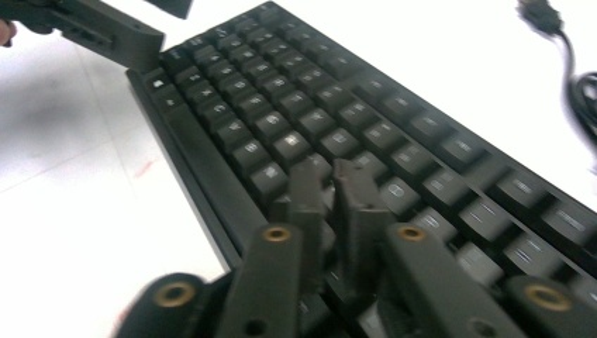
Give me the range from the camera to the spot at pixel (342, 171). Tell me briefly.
0.096 meters or so.
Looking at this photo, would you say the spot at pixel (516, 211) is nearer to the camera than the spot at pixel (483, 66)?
yes
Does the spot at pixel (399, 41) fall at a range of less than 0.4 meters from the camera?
yes
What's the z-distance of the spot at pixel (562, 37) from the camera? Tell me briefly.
Maybe 0.204 meters.
